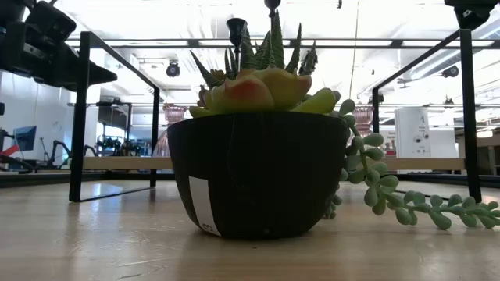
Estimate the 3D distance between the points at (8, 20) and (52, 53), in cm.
10.7
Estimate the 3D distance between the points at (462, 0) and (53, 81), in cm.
63.3
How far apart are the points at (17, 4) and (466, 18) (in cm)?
76.8
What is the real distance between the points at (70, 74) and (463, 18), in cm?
69.3
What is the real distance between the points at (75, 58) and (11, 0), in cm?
12.7
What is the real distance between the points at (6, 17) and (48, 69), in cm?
10.9
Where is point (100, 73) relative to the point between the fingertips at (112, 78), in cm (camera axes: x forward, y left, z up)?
-1.2, 1.3, 0.4
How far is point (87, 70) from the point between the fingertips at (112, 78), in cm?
3.6
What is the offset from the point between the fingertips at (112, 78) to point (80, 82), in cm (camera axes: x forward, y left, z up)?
-2.1, 3.8, -1.1
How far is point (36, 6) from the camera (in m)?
0.367
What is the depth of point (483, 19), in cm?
44.8
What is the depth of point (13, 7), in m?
0.382
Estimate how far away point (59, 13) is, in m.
0.374
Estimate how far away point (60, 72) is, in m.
0.376
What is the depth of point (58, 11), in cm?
37.6
